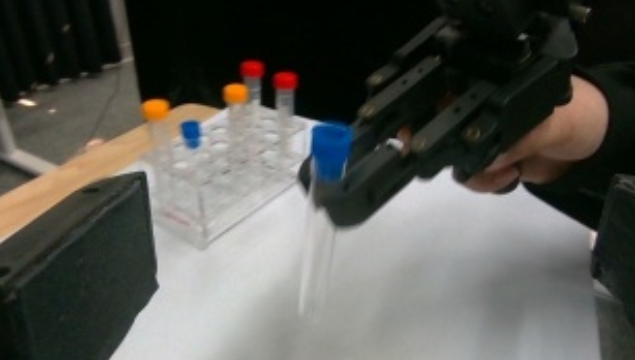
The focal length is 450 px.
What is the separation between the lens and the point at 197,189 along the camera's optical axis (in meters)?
0.38

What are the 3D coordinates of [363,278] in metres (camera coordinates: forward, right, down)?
(0.391, 0.040, 0.085)

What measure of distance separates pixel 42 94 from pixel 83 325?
8.529ft

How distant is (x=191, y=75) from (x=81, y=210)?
1627 millimetres

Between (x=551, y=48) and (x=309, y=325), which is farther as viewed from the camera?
(x=309, y=325)

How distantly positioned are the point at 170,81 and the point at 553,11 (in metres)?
1.58

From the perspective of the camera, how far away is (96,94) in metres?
2.29

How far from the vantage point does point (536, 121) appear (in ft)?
0.65

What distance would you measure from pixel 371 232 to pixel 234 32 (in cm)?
112.7

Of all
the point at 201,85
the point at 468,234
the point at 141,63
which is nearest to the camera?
the point at 468,234

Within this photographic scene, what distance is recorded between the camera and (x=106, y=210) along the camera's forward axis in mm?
72

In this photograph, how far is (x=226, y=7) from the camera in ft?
4.49

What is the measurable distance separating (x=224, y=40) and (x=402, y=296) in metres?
1.25

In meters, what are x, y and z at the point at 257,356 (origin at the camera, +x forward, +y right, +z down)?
(0.322, -0.042, 0.125)

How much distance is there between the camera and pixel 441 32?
227mm

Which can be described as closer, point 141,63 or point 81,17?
point 141,63

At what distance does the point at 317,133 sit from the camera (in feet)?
0.60

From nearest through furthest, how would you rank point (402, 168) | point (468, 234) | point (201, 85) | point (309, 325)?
point (402, 168)
point (309, 325)
point (468, 234)
point (201, 85)

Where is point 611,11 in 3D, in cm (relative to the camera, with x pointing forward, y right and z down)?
(86.0, 58.2, -33.4)

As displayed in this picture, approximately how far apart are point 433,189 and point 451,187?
0.92 inches

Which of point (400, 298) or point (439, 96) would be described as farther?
point (400, 298)

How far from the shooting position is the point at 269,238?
43.2 centimetres

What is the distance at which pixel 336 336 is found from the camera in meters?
0.34
